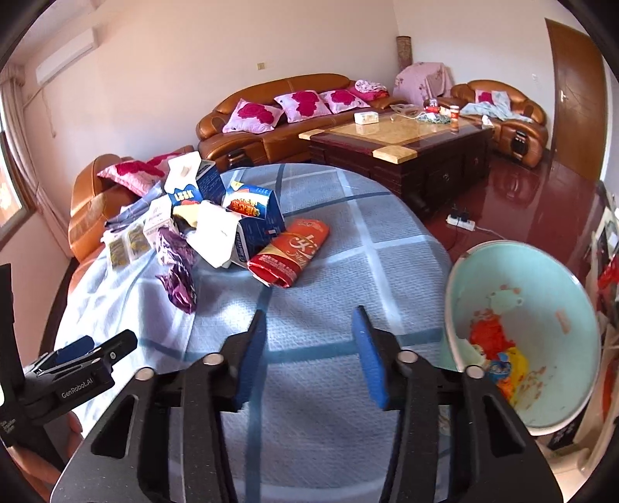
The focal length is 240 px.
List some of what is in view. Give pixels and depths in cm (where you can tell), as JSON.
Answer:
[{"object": "coffee table", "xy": [402, 143], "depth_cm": 97.0}, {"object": "pale green bin", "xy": [541, 310]}]

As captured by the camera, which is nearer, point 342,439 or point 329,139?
point 342,439

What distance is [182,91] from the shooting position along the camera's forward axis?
1886 mm

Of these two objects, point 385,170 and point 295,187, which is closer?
point 295,187

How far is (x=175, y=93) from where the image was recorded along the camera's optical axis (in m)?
1.86

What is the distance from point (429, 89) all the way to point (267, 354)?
12.001ft

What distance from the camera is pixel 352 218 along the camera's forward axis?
277 mm

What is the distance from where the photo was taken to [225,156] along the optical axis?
1698 mm

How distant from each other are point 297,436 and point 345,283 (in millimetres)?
133

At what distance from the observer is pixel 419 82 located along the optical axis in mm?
2395

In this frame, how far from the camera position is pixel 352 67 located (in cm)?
259.4

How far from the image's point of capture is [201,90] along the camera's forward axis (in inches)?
78.30

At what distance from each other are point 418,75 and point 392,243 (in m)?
3.64

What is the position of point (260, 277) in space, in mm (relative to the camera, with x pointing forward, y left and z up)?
(223, 43, -22)

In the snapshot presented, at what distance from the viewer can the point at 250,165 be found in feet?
5.93

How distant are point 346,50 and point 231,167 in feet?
8.46

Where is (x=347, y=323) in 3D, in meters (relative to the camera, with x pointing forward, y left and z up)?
(0.175, -0.031, -0.052)

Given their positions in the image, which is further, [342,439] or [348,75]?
[348,75]
